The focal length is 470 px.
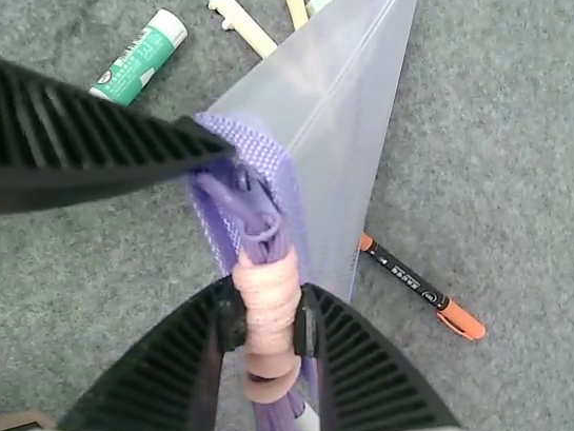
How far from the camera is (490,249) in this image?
35.8cm

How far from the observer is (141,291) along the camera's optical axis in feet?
0.927

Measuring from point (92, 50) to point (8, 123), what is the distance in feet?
0.739

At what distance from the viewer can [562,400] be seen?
378 millimetres

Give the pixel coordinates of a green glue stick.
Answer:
(141,58)

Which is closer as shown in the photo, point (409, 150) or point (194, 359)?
point (194, 359)

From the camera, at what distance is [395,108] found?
33.5 cm

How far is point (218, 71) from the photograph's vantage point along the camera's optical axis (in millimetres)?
297

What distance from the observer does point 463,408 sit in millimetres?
349

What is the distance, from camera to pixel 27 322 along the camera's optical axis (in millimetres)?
266

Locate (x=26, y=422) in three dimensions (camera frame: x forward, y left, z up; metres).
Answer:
(0.265, 0.142, -0.113)

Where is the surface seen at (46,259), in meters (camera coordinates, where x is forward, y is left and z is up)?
(0.268, 0.132, -0.024)

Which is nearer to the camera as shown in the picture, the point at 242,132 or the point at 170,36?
the point at 242,132

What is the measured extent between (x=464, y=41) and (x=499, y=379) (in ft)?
0.846

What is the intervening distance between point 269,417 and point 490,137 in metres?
0.306

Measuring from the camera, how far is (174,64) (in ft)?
0.949

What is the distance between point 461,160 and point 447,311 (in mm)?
112

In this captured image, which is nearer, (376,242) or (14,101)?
(14,101)
